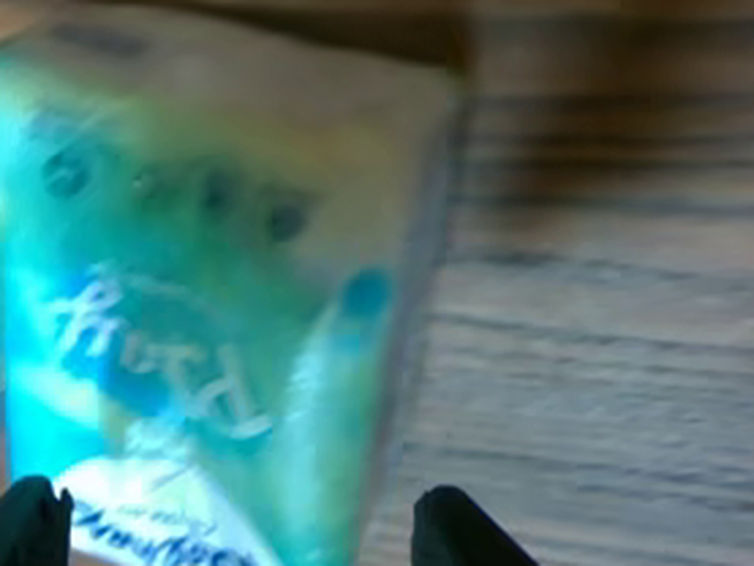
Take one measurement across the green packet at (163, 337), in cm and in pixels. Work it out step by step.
True size ≈ 7.0 cm
Opposite edges: (115, 560), (232, 26)
Apparent size = sqrt((232 - 115)^2 + (560 - 26)^2) = 547 px
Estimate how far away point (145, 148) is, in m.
0.090
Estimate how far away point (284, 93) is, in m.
0.093
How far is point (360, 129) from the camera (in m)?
0.088
